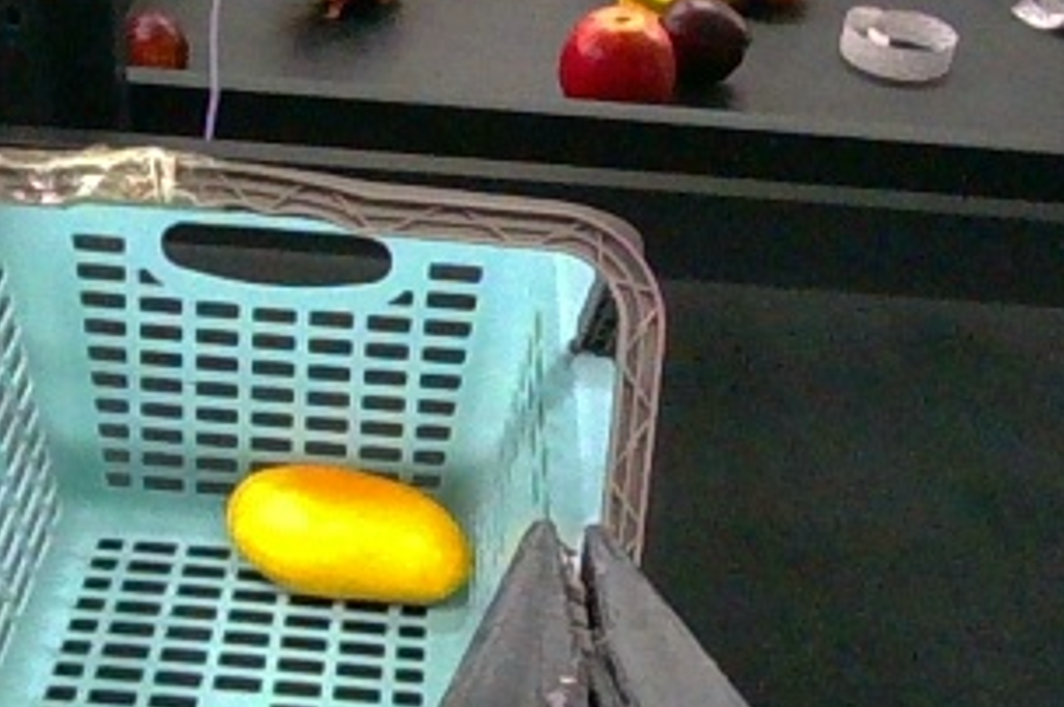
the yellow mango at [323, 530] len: 118 mm
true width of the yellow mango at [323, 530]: 61 mm
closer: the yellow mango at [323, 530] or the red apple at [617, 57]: the yellow mango
